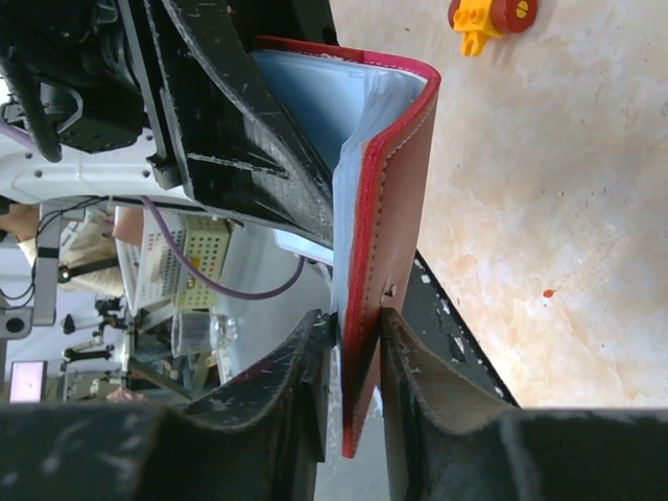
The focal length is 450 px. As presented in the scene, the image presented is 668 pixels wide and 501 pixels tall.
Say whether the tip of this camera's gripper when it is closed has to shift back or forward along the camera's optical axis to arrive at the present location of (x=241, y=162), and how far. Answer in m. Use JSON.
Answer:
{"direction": "forward", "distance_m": 0.031}

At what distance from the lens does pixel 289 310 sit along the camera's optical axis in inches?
24.12

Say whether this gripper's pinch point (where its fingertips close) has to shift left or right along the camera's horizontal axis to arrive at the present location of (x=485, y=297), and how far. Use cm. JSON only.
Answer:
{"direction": "right", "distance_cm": 9.9}

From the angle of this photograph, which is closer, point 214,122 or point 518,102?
point 214,122

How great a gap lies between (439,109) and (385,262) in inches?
10.84

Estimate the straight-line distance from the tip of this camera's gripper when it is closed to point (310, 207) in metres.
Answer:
0.044

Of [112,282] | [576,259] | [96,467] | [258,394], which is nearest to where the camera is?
[96,467]

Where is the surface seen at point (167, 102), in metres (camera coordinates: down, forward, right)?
(-0.058, 0.180, -0.065)

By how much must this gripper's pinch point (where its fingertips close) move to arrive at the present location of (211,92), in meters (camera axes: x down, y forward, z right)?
(-0.084, 0.033, -0.054)

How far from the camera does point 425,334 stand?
35.9 cm

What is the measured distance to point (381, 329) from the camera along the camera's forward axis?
0.411 ft

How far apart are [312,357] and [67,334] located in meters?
3.758

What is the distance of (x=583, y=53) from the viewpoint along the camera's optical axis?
0.248m

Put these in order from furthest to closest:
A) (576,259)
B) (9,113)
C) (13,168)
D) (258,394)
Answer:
1. (13,168)
2. (9,113)
3. (576,259)
4. (258,394)

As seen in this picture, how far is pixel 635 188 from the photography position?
21.7cm

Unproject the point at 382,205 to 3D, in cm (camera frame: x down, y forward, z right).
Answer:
(-1.1, 10.9, 1.2)

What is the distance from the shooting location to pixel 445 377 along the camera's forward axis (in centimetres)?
8.6

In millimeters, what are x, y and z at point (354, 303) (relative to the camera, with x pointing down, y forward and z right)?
(13, 113, 5)

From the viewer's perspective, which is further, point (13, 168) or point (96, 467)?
point (13, 168)

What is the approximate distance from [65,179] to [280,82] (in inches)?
13.43

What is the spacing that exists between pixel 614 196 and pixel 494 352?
12.4cm

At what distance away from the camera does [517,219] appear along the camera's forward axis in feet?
0.934

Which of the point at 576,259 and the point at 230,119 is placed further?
the point at 576,259

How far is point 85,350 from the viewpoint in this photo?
2.888m

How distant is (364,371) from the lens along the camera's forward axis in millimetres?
129

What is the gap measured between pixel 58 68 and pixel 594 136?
0.279m

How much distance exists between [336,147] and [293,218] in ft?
0.105
